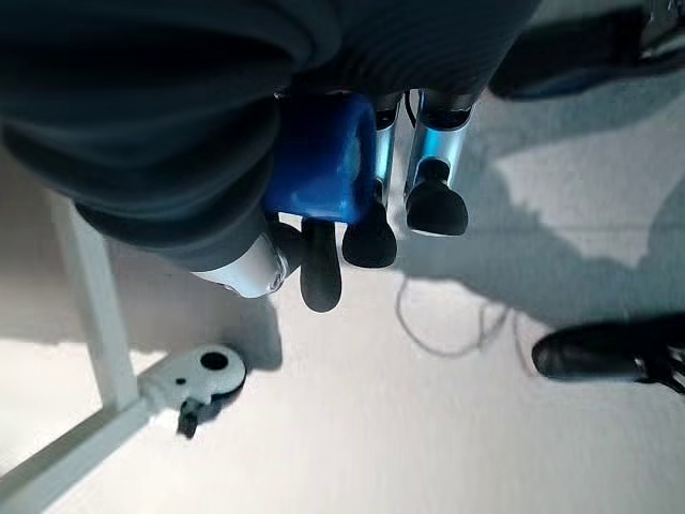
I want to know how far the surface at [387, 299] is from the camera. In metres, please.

0.468 metres

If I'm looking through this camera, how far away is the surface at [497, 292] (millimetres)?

434 millimetres

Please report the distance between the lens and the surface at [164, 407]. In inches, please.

17.7 inches

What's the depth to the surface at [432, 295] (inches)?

17.8 inches

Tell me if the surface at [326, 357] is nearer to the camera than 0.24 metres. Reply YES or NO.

NO

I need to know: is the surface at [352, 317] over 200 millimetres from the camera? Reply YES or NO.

YES

